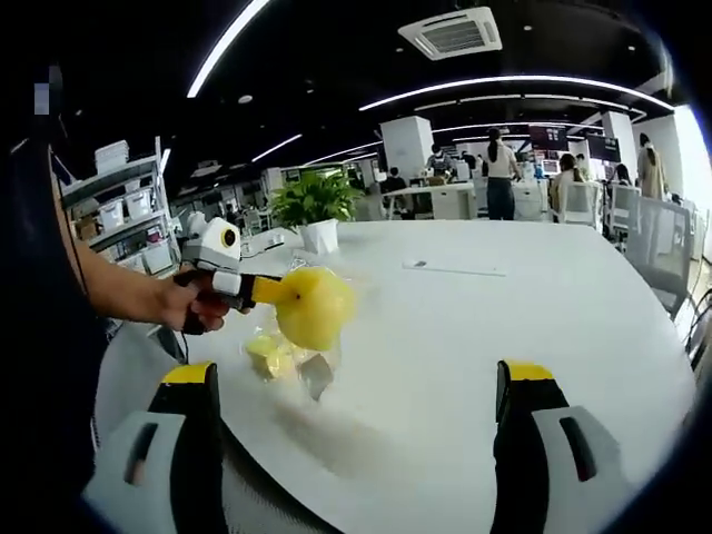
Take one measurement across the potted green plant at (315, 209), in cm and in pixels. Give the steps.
Real size ~ 27.5 cm
Edge pixels: (298, 228), (345, 179)
Size in the image = sqrt((345 - 298)**2 + (228 - 179)**2) = 68 px
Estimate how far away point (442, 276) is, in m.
0.572
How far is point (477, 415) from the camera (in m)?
0.200
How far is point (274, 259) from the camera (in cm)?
102.3
